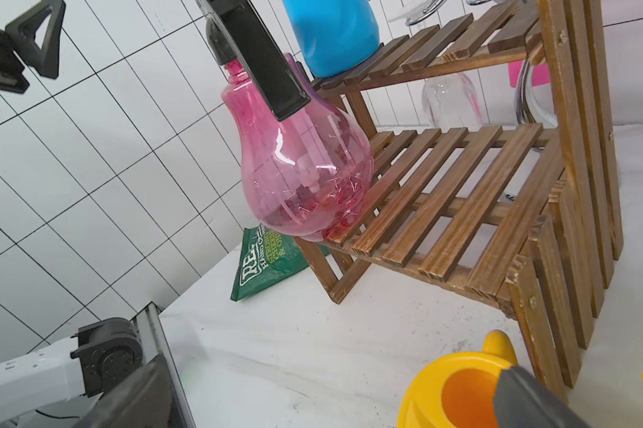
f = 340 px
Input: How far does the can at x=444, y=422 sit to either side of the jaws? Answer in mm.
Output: 68 to the right
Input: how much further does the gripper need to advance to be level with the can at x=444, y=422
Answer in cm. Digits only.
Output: 6.8
